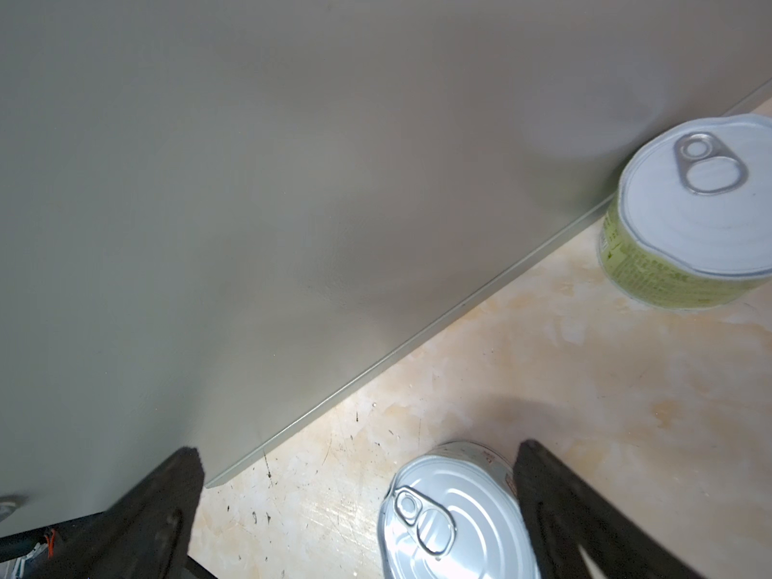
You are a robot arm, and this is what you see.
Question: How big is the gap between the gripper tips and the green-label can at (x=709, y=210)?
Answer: 18.4 cm.

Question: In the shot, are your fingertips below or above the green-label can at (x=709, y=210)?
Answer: Below.

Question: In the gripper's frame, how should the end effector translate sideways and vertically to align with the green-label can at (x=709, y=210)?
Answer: Right: 16.0 cm, then up: 4.6 cm.

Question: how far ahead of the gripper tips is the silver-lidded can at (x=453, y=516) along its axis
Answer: 2.8 cm.

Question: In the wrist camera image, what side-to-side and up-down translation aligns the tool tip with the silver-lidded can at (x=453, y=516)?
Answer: Right: 4.8 cm, then down: 8.0 cm.

